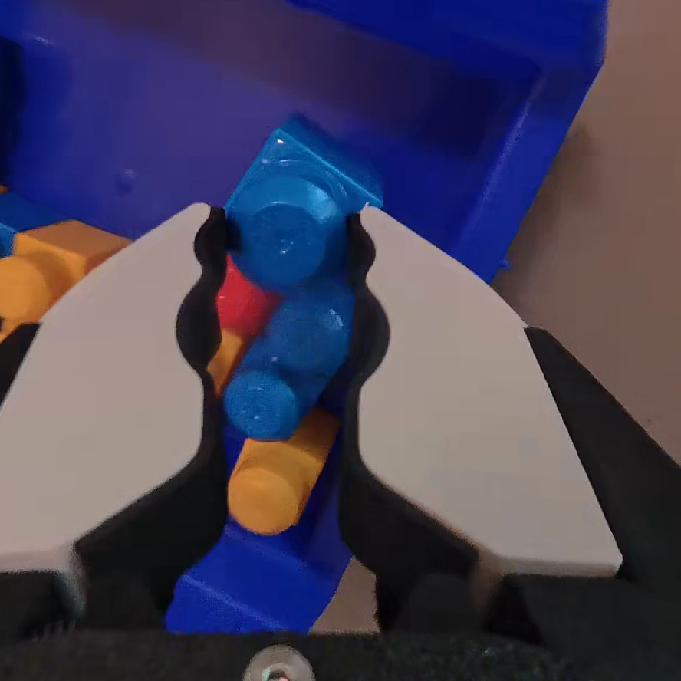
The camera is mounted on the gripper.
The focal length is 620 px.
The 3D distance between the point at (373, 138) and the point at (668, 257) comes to 116 millimeters.
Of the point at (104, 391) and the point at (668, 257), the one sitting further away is the point at (668, 257).
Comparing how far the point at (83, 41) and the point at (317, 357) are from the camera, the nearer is the point at (317, 357).
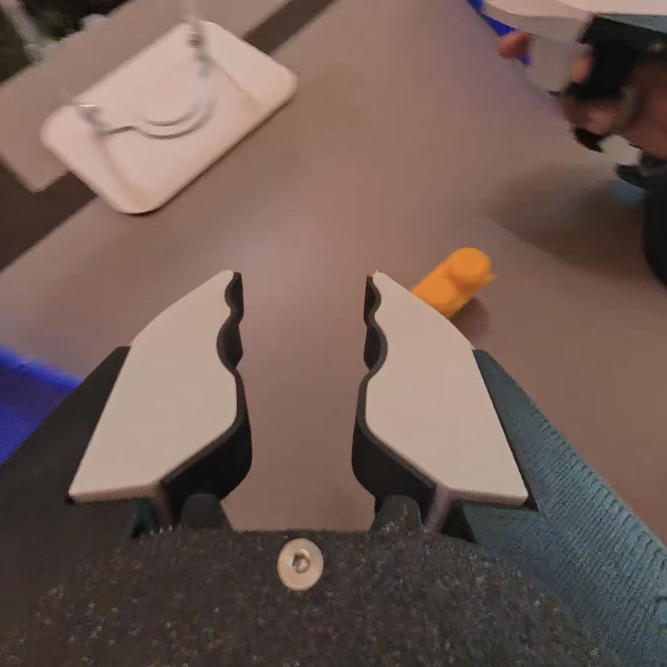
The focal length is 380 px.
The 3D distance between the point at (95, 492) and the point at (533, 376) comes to 301 millimeters.
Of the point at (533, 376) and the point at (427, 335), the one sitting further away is the point at (533, 376).
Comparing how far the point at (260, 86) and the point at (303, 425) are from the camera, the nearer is the point at (303, 425).
